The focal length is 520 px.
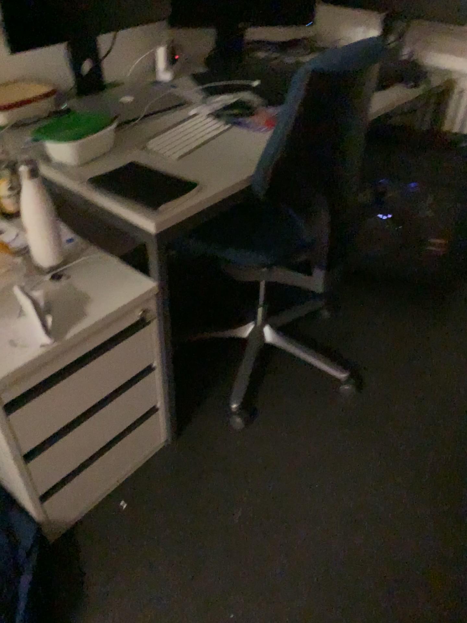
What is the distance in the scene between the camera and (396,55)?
1959 millimetres

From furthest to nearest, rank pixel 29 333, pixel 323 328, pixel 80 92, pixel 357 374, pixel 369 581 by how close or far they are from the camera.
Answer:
pixel 323 328 → pixel 357 374 → pixel 80 92 → pixel 369 581 → pixel 29 333

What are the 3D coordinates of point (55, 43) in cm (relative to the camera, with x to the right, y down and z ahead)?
(-53, -79, 157)

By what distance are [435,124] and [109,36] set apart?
1305 millimetres

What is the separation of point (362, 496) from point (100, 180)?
109 cm

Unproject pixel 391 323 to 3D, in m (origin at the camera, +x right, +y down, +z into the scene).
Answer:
(0.62, 0.07, 2.02)

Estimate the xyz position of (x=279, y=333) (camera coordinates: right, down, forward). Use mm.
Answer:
(171, 104, 1889)

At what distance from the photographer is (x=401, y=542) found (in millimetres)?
1349

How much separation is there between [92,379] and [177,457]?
1.57 feet

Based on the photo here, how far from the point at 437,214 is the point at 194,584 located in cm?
165

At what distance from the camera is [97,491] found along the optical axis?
1.39m

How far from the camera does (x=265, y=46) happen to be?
2.19 metres

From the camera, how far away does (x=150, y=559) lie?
1301 mm

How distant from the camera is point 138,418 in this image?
138cm

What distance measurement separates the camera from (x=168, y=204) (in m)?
1.12

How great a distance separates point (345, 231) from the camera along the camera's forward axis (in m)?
1.48

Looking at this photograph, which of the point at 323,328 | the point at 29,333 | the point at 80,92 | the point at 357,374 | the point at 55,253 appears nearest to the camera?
the point at 29,333

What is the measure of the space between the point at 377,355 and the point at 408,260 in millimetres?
543

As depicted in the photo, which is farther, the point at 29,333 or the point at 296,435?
the point at 296,435

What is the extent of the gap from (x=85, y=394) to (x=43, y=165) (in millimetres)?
555

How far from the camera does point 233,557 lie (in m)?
1.31

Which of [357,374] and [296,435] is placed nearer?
[296,435]

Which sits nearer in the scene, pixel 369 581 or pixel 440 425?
pixel 369 581
